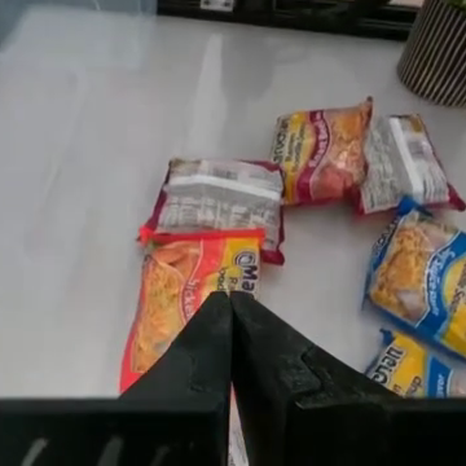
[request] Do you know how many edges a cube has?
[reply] Twelve edges
[request] left/right distance from the fingertips to the orange packet @ (183, 303)
Use a full sentence.
[reply] Lining my fingers up with the orange packet @ (183, 303) takes a sideways move of 0.7in left.
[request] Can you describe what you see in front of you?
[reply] Several colorful packets of instant noodles lie on a white surface, with a black gripper in the foreground and a dark striped container at the top right.
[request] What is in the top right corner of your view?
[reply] A dark container with vertical stripes
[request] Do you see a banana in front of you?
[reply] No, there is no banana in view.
